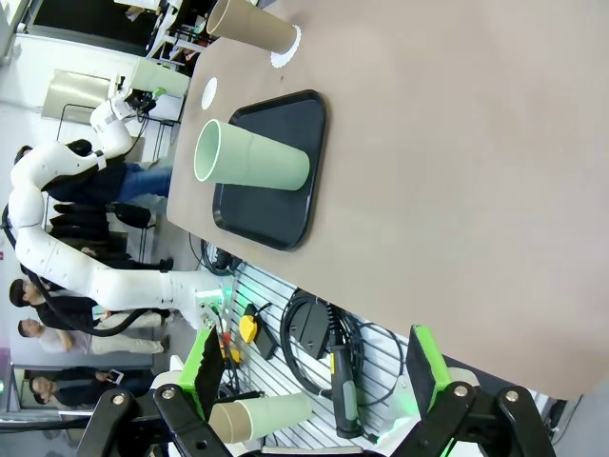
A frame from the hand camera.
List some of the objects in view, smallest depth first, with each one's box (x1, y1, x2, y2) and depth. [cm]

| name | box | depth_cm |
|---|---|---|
| light green cup | [194, 119, 309, 190] | 42.2 |
| brown cup | [206, 0, 297, 53] | 50.8 |
| brown cup | [209, 402, 252, 444] | 56.6 |
| black handheld tool | [327, 304, 363, 439] | 57.1 |
| black tray | [212, 89, 326, 250] | 58.6 |
| black cable coil | [280, 290, 364, 399] | 62.1 |
| light green cup | [235, 392, 313, 440] | 62.2 |
| light green cup | [129, 58, 190, 97] | 79.2 |
| yellow plastic part | [239, 315, 258, 344] | 85.5 |

